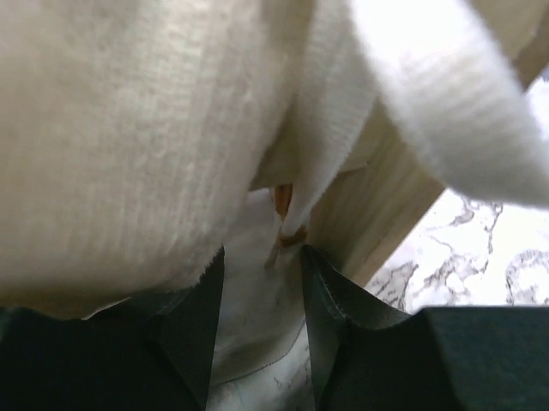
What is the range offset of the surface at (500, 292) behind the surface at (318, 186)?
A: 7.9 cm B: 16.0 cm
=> A
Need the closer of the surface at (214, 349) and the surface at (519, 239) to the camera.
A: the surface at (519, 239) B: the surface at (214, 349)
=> B
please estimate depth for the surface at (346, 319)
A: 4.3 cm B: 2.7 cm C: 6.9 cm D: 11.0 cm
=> C
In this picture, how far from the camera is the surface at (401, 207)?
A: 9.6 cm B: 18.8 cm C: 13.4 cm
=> A
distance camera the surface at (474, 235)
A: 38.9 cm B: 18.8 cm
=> B
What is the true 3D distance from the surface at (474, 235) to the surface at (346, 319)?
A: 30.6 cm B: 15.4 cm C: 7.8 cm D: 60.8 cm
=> B
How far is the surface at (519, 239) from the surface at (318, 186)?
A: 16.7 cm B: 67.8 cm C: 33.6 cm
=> A
